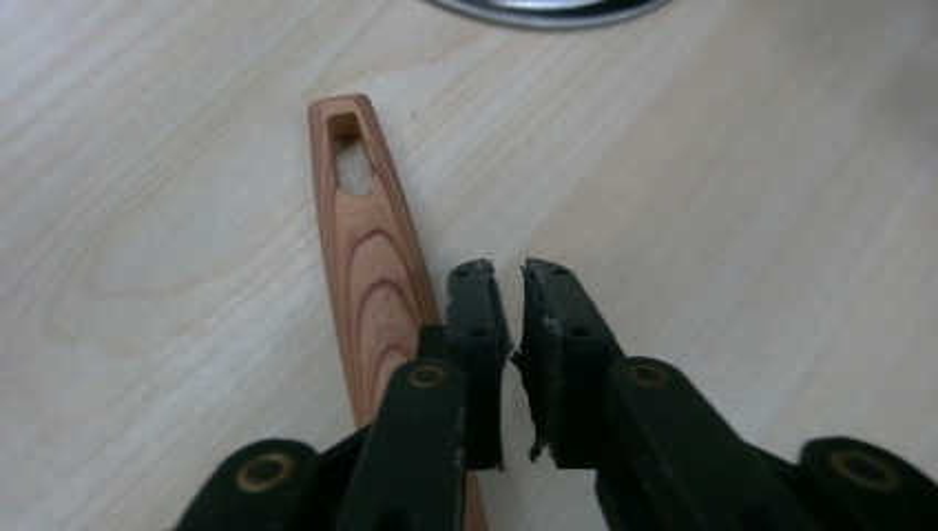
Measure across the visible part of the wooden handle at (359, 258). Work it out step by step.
Real size ≈ 2.2 cm
Edges: (325, 266), (418, 247)
Size in the image = √((418 − 325)² + (266 − 247)²) = 95 px
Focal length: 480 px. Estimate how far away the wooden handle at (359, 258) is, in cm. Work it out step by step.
Depth = focal length × real size / size in the image = 480 × 2.2 / 95 = 11.1 cm
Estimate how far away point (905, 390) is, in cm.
13.9
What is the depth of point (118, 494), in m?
0.109
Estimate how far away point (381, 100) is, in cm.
13.3
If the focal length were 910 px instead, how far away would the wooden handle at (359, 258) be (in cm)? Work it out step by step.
Depth = focal length × real size / size in the image = 910 × 2.2 / 95 = 21.1 cm
